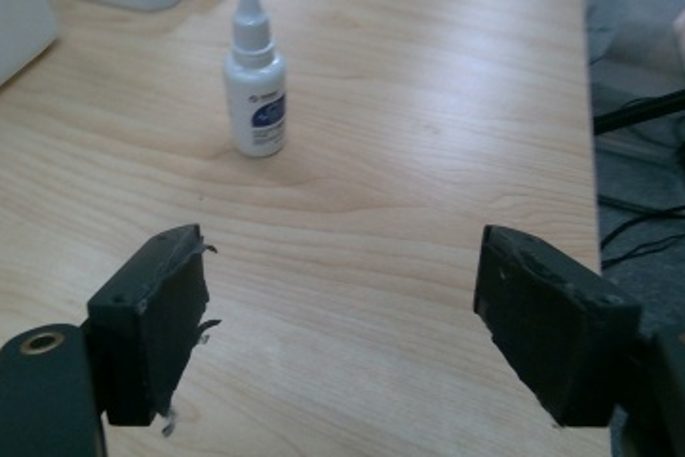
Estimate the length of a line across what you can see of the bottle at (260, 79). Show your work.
Real size ≈ 2.8 cm
Edges: (225, 79), (284, 79)
Size in pixels = 284 - 225 = 59 px
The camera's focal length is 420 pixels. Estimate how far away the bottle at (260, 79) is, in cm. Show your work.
Depth = focal length * real size / size in pixels = 420 * 2.8 / 59 = 19.9 cm
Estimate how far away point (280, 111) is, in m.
0.21
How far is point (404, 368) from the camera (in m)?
0.17
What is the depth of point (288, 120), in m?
0.25
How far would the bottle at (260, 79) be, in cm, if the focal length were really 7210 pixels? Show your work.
Depth = focal length * real size / size in pixels = 7210 * 2.8 / 59 = 342.2 cm
